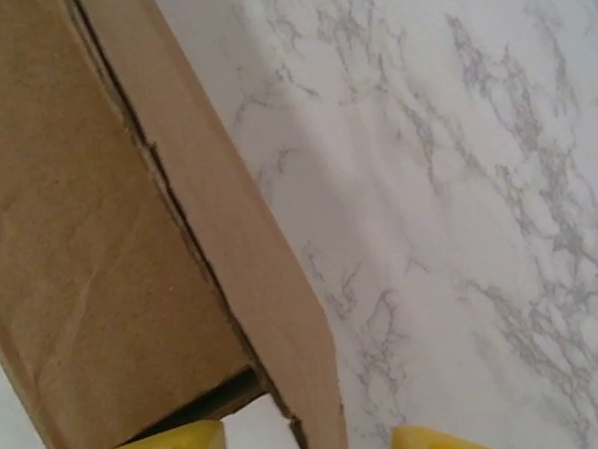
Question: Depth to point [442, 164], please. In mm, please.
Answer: 359 mm

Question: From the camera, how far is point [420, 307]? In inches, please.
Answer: 12.8 in

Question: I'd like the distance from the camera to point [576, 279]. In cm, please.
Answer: 38.2 cm

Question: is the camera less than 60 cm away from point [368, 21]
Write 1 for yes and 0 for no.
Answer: 1

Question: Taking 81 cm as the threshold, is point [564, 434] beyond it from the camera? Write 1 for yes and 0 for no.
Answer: 0

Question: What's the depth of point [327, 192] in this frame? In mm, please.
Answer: 320 mm

